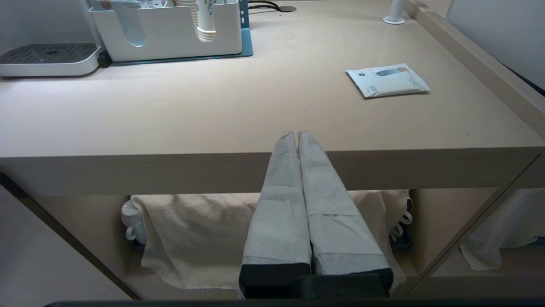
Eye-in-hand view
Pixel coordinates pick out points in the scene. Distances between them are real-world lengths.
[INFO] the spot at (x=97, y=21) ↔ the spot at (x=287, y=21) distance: 45 centimeters
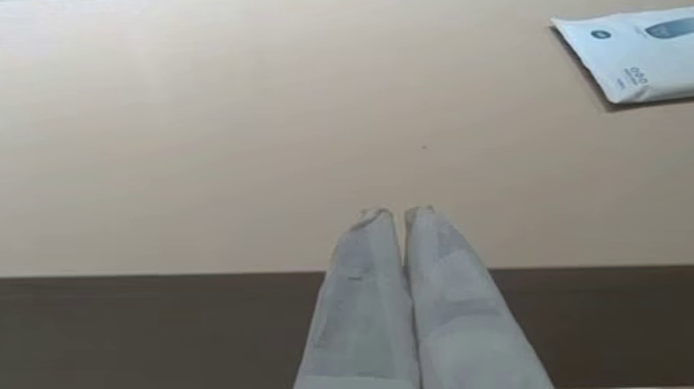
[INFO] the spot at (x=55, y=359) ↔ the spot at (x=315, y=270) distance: 15 centimeters
